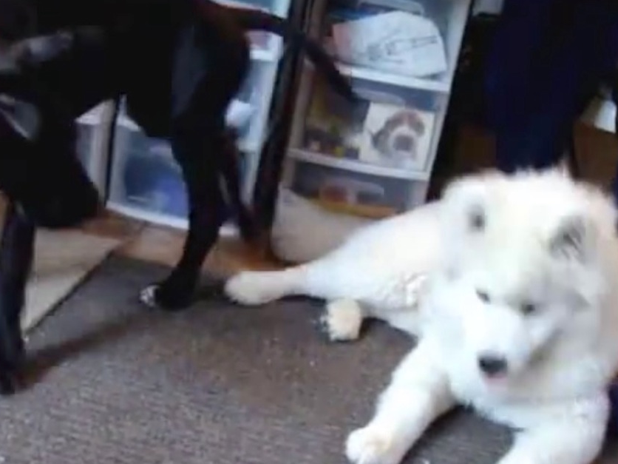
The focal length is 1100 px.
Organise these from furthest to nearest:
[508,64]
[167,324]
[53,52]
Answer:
1. [508,64]
2. [167,324]
3. [53,52]

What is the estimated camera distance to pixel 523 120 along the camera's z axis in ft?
7.67

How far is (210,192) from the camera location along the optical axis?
2.02 m

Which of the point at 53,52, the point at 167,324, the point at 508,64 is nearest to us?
the point at 53,52

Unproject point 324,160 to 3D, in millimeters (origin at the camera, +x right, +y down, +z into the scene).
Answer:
(35, -165, 2535)

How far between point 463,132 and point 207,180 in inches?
49.0

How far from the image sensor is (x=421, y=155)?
2526 millimetres

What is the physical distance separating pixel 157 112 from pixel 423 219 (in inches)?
20.8

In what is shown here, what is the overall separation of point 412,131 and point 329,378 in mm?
839

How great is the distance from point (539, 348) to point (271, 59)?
107cm

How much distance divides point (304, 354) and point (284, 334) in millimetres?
79

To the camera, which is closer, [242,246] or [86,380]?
[86,380]

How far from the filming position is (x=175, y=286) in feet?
6.66

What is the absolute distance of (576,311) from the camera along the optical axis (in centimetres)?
161

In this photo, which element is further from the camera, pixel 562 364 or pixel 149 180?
pixel 149 180

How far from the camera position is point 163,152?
253 cm

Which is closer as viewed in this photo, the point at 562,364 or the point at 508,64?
the point at 562,364

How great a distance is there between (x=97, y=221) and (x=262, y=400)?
0.85 m

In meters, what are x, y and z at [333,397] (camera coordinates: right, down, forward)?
(0.04, 0.27, 1.79)

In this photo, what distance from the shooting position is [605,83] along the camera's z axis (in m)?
2.35

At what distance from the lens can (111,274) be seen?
7.03 feet

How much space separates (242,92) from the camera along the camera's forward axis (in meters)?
2.46

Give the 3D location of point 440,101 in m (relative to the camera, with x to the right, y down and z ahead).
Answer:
(0.30, -0.30, 2.50)
